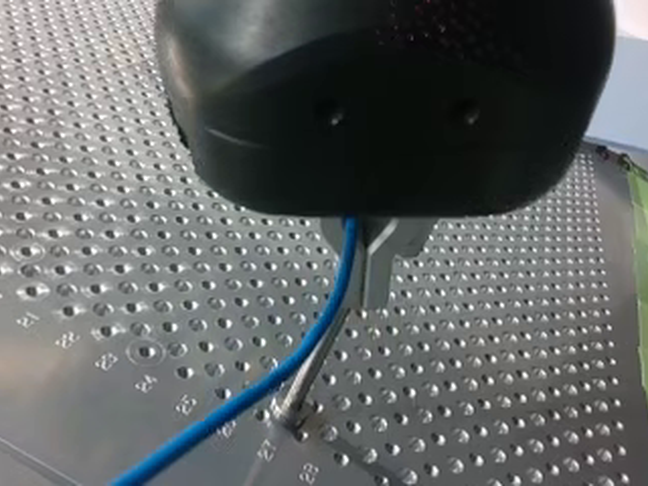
The spot at (373, 387) appears at a camera distance of thirty-one centimetres.
The distance between the lens and the spot at (440, 361) is thirty-five centimetres.
Going straight from the spot at (440, 361) to the spot at (75, 181) covers twenty-three centimetres.
In the real scene, the spot at (57, 39) and the spot at (79, 209) are separated by twenty-three centimetres, point to point.
Of the spot at (79, 209) and the spot at (563, 260), the one nearer the lens is the spot at (79, 209).
The segment joining the spot at (539, 203) and the spot at (373, 387) has a length of thirty-four centimetres.
